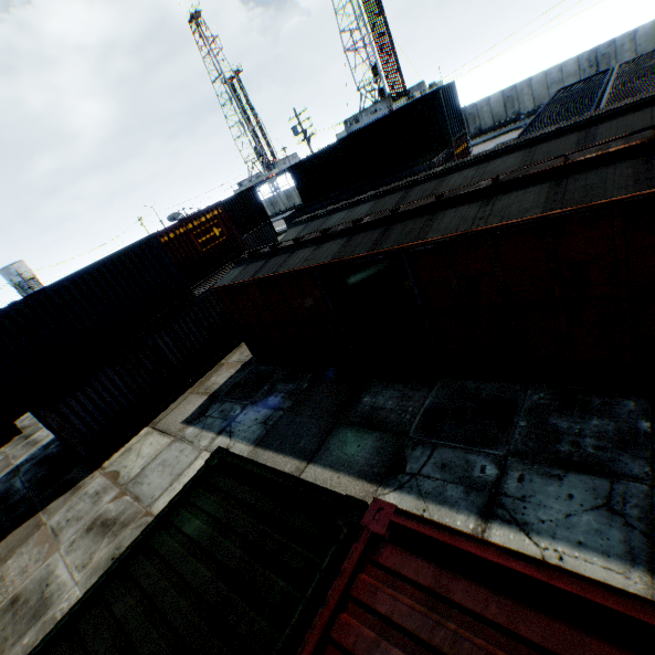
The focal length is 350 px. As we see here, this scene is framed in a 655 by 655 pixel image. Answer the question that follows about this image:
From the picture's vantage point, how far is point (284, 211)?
60.4 meters

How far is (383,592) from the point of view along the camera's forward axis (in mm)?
2658

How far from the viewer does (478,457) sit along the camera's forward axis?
659cm

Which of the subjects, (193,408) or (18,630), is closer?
(18,630)

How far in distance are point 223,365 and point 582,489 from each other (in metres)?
13.2

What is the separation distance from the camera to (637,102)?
790 centimetres

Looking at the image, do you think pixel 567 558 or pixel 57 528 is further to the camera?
pixel 57 528

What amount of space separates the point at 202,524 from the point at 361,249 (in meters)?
6.41

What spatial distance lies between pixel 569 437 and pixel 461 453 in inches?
71.1

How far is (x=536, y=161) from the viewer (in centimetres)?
843

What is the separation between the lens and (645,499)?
5011mm

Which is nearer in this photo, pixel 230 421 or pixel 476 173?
pixel 476 173

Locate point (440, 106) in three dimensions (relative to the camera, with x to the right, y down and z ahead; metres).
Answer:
(6.09, -12.00, 19.58)

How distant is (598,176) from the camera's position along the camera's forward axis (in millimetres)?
5813

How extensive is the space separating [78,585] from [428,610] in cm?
938

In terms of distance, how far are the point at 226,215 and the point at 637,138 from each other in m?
17.4

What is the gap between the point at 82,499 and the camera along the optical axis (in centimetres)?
1099

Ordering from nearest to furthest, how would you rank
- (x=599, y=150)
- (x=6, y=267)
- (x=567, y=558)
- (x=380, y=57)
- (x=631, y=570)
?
1. (x=631, y=570)
2. (x=567, y=558)
3. (x=599, y=150)
4. (x=380, y=57)
5. (x=6, y=267)

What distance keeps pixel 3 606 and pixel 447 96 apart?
27223 millimetres

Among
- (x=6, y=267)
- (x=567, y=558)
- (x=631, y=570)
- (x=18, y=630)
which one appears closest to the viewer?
(x=631, y=570)

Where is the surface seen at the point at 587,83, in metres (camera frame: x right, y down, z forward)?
(13.80, -13.00, 19.44)

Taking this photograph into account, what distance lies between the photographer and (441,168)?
36.2ft

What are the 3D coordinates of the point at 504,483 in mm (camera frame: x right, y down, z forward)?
(2965, 2627, 6002)
